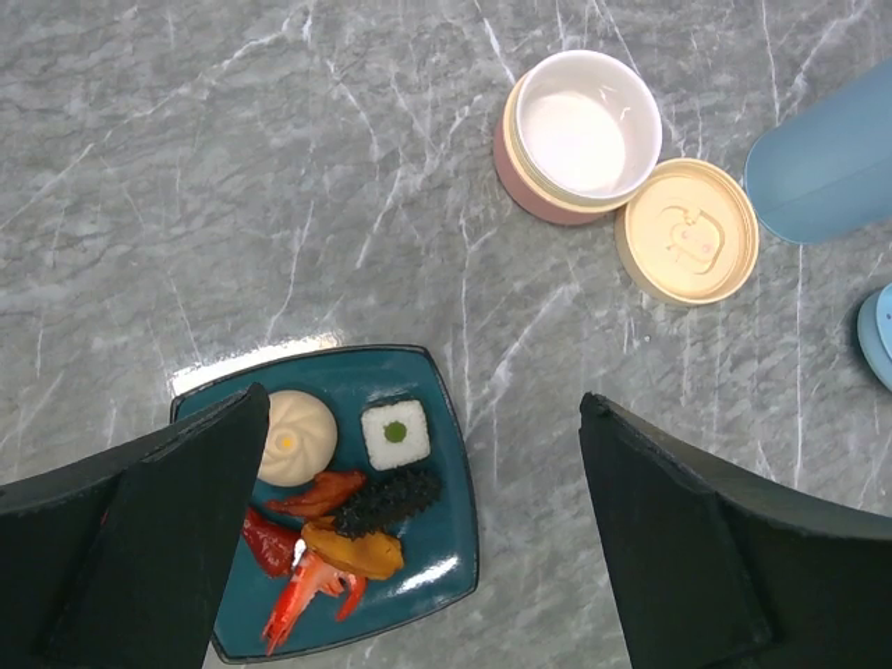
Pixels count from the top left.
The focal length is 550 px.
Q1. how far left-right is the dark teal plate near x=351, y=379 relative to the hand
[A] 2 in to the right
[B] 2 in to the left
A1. [B]

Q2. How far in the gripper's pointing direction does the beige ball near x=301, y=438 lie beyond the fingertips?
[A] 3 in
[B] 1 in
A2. [A]

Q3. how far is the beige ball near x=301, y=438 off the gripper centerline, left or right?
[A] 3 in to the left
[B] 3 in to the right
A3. [A]

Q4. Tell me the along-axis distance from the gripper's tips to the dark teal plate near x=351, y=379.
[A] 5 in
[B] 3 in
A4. [A]

